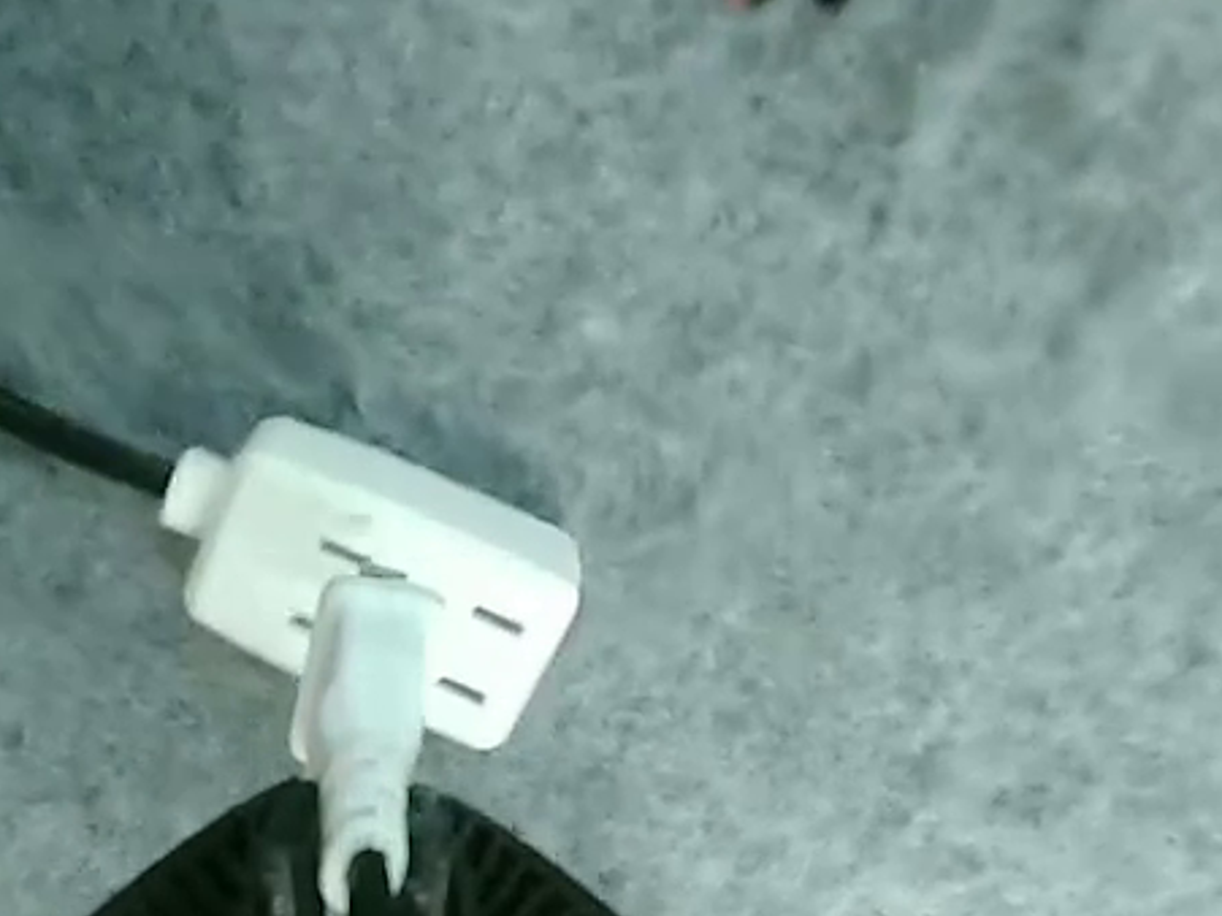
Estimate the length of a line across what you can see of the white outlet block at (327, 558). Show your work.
Physical size ≈ 5.7 cm
Opposite edges: (164, 491), (555, 652)
Size in the image = √((555 − 164)² + (652 − 491)²) = 423 px
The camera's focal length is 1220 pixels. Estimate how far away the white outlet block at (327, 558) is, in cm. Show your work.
Distance from the camera = focal length × physical size / size in the image = 1220 × 5.7 / 423 = 16.4 cm
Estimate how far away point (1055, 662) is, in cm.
18.6
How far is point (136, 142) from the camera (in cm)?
15.6
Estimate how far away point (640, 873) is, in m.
0.203
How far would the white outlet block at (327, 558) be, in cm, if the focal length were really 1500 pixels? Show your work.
Distance from the camera = focal length × physical size / size in the image = 1500 × 5.7 / 423 = 20.2 cm
